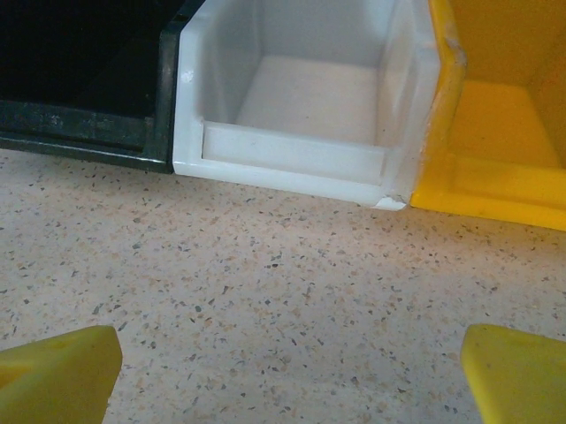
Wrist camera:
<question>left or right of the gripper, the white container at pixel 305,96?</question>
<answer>Right</answer>
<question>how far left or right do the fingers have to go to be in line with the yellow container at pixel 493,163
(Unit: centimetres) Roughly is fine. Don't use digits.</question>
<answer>Ten centimetres right</answer>
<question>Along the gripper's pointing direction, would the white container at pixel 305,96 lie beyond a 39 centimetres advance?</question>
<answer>Nope</answer>
